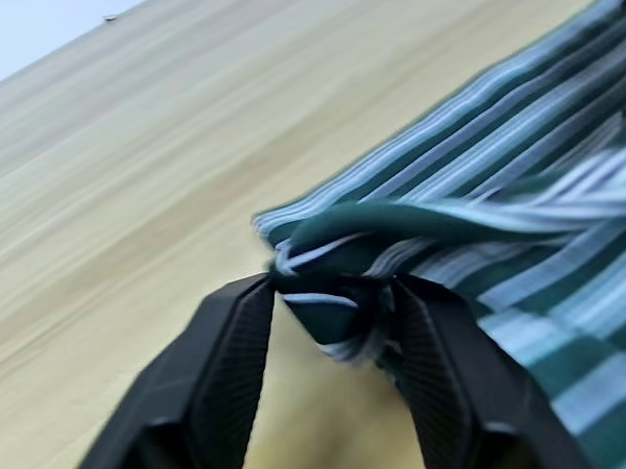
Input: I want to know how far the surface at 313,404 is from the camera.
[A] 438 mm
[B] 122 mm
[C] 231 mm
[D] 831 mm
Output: B
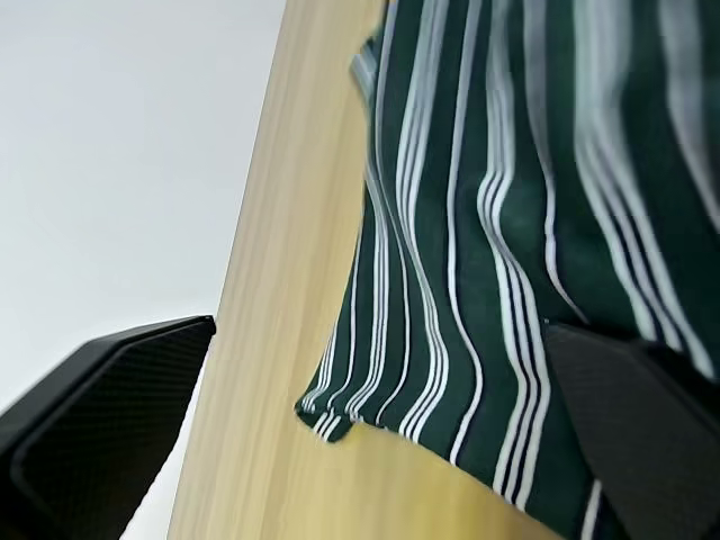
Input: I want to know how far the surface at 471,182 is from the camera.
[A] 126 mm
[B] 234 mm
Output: A
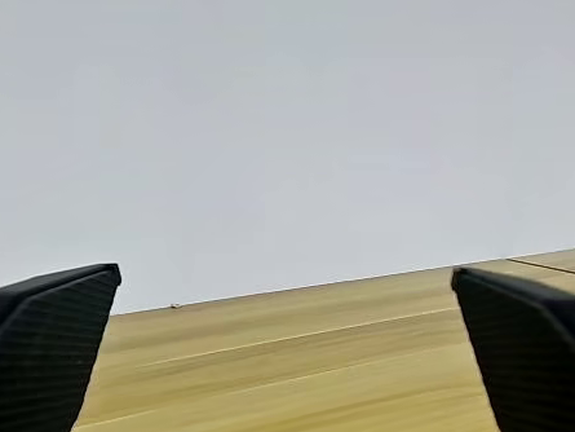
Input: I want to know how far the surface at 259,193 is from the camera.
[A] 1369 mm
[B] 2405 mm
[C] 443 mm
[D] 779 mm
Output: D
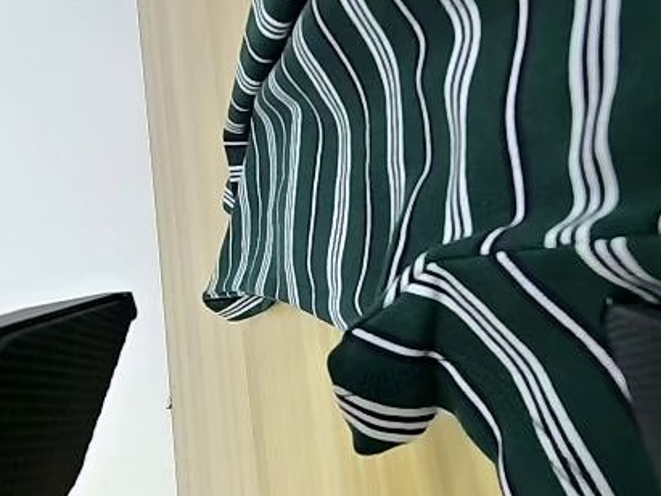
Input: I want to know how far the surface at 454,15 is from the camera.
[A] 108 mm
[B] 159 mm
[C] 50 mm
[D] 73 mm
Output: A
